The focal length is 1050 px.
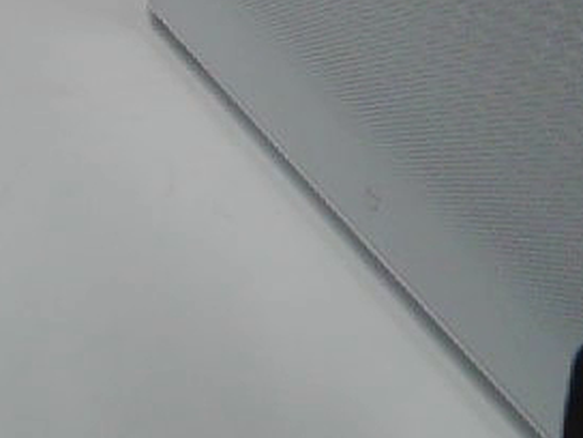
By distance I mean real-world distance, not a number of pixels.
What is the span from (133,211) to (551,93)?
19.5 cm

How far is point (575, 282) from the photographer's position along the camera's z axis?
0.357 metres

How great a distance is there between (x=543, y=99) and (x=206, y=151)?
0.188m

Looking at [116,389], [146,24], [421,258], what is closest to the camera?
[116,389]

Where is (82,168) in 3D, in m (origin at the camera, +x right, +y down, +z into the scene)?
(-0.094, -0.023, 0.471)

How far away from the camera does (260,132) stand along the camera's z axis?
0.498 meters

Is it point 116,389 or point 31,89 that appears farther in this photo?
point 31,89

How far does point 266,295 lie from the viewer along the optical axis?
17.20 inches

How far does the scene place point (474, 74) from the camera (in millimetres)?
359

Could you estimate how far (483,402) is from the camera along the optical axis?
0.417 m

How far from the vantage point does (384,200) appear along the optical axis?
0.432m

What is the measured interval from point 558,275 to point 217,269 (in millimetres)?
142

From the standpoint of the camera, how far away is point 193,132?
49.4 centimetres

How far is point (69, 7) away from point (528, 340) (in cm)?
29.3

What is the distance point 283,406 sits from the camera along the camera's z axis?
40.4cm

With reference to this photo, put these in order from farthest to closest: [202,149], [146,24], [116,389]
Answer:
[146,24] > [202,149] > [116,389]

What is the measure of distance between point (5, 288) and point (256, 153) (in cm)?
13.4

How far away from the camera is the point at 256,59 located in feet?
1.551

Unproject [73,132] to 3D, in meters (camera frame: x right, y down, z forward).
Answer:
(-0.101, -0.041, 0.485)

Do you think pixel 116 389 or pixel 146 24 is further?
pixel 146 24

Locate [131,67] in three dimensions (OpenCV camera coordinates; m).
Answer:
(-0.079, -0.075, 0.519)

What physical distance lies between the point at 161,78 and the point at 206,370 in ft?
0.554

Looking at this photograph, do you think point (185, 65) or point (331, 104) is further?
point (185, 65)
